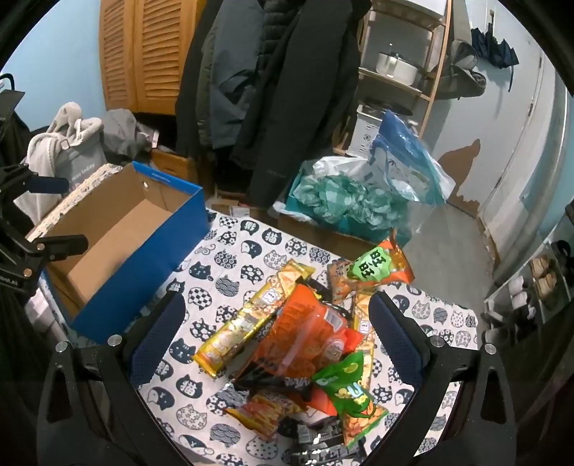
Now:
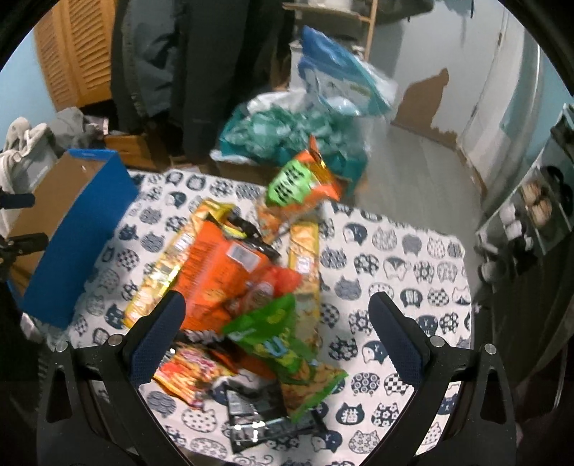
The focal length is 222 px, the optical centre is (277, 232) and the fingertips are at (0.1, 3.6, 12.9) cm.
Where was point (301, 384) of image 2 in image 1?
[366, 417]
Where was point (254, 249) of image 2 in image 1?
[339, 314]
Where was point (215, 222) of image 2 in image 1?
[307, 286]
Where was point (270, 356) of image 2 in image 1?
[350, 397]
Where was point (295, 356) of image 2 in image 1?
[366, 397]
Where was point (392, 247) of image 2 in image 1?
[426, 317]
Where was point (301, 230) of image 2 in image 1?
[364, 298]
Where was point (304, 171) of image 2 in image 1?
[386, 258]
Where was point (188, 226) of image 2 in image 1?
[274, 282]
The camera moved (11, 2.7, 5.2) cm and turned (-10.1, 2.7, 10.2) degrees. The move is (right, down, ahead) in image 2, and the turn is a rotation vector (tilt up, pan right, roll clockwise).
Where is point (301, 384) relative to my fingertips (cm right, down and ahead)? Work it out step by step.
In image 1: (366, 417)
Lens distortion: too large to triangulate
Depth by eye: about 17.0 cm
Right of the camera: about 2.2 cm
Down from the camera: about 14.1 cm
Offset = (right, down, depth) - fingertips = (2.2, 14.1, 17.0) - (0.1, 3.6, 12.9) = (2.1, 10.5, 4.1) cm
Between the fingers? no
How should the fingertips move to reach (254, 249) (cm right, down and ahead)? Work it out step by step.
In image 1: (339, 314)
Lens distortion: too large to triangulate
Depth by eye: about 24.3 cm
Right of the camera = (x - centre x) * depth / focal length = (254 - 277) * 24.3 / 222 = -2.5 cm
Down from the camera = (y - centre y) * depth / focal length = (249 - 232) * 24.3 / 222 = 1.9 cm
Offset = (right, down, depth) - fingertips = (-2.5, 1.9, 24.3) - (0.1, 3.6, 12.9) = (-2.6, -1.7, 11.4) cm
Between the fingers? no
